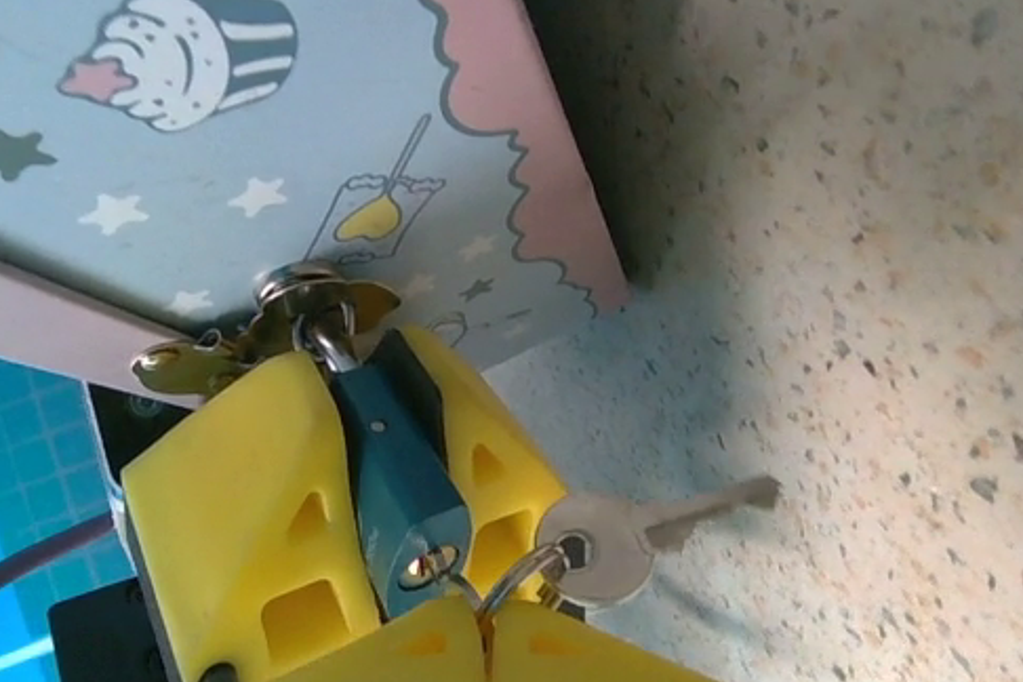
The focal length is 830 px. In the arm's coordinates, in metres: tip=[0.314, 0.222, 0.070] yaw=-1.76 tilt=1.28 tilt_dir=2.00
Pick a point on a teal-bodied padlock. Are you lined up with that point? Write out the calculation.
Teal-bodied padlock: at (403, 489)
Where the gripper would land if lowered vertically: (955, 461)
Error right in the picture ≈ -0.019 m
Error up in the picture ≈ 0.007 m (as if seen from straight overhead; perspective puts the point's pixel below the landing spot)
Picture right, in the arm's axes = (cos(yaw), sin(yaw)) = (cos(-1.76), sin(-1.76)) = (-0.188, -0.982)
Picture up, in the arm's axes = (-sin(yaw), cos(yaw)) = (0.982, -0.188)
Move = error right × picture right + error up × picture up = -0.019 × (-0.188, -0.982) + 0.007 × (0.982, -0.188) = (0.010, 0.017) m
Target = tip + move = (0.314, 0.222) + (0.010, 0.017) = (0.324, 0.239) m
Distance to move = √(0.010² + 0.017²) = 0.01972 m
Lined up (within 0.02 m)? 0.01972 < 0.02, so yes
